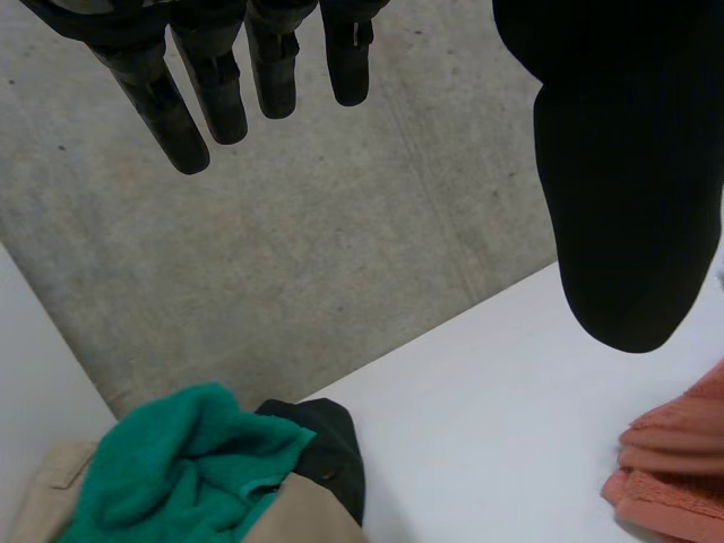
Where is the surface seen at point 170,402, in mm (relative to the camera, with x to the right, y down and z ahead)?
(-190, 125, 436)

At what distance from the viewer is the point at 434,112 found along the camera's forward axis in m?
0.677

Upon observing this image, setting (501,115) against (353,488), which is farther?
(501,115)

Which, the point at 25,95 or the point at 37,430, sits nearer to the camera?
the point at 37,430

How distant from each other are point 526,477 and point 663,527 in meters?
0.107

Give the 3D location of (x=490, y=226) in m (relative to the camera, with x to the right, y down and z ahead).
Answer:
(0.207, -0.079, 0.723)

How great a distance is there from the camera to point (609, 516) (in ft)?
0.952

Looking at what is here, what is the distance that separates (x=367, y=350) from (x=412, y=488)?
1.053ft

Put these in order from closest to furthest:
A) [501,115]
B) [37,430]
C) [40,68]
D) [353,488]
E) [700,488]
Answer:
[700,488] < [353,488] < [37,430] < [40,68] < [501,115]

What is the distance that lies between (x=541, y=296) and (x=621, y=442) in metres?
0.351

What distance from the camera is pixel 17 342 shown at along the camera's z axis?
0.507 metres

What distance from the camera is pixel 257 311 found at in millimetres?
658

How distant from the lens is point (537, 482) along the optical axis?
1.117 feet

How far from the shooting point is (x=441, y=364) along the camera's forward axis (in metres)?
0.589

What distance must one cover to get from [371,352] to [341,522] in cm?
38.2

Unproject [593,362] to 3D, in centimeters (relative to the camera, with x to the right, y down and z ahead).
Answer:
(23.3, 8.9, 44.7)

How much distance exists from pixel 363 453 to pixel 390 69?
1.732ft

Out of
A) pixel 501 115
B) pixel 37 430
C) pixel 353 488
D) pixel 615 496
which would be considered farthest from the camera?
pixel 501 115

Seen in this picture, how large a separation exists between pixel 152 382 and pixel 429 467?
0.432 metres

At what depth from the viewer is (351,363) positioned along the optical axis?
0.700m

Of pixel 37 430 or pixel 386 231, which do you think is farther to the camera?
pixel 386 231

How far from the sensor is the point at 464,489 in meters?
0.366

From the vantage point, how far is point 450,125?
68.5 centimetres
